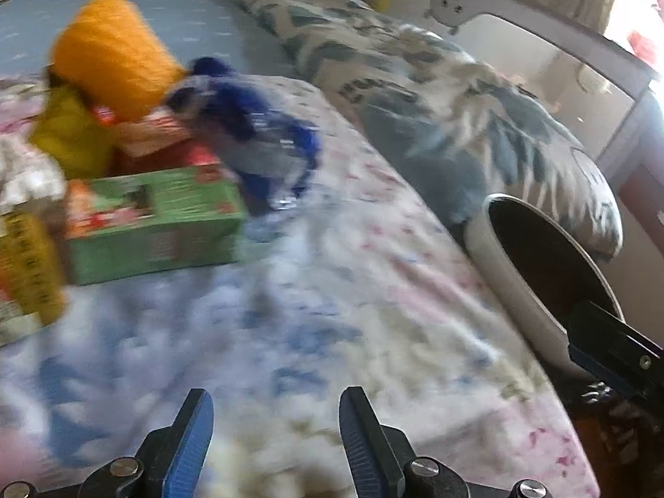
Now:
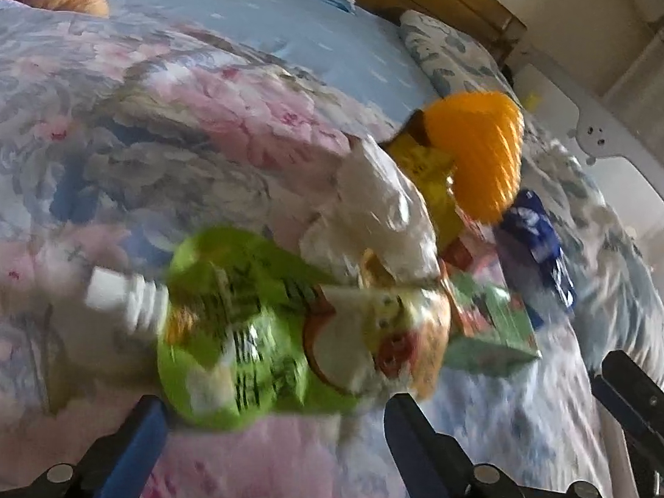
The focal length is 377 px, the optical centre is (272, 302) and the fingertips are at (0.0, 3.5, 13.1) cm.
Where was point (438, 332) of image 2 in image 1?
[23, 251]
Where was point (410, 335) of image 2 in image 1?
out of view
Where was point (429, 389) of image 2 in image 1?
[60, 309]
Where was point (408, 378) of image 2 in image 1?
[13, 306]
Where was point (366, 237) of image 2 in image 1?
out of view
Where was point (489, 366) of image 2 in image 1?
[186, 257]
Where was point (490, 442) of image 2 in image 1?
[195, 345]
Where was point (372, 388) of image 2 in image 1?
out of view
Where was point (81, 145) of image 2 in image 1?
out of view
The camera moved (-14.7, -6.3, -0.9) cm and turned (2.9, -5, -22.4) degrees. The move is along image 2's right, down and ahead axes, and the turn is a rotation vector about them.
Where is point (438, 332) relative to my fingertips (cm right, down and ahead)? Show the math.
Same point in image 1: (23, 251)
Lens distortion: too large to triangulate
Depth ≈ 14.9 cm
Right of the camera ≈ 7.1 cm
Down from the camera ≈ 1.3 cm
Offset = (right, down, depth) − fingertips = (7.1, 1.3, 14.9) − (0.0, 3.5, 13.1) = (7.1, -2.2, 1.8) cm
Would closing now pinch that exact spot? no
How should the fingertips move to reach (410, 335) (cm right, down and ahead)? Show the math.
Same point in image 1: out of view, so can't triangulate
Depth ≈ 13.9 cm
Right of the camera ≈ 5.4 cm
Down from the camera ≈ 1.3 cm
Offset = (right, down, depth) − fingertips = (5.4, 1.3, 13.9) − (0.0, 3.5, 13.1) = (5.4, -2.2, 0.8) cm
Would closing now pinch that exact spot? no
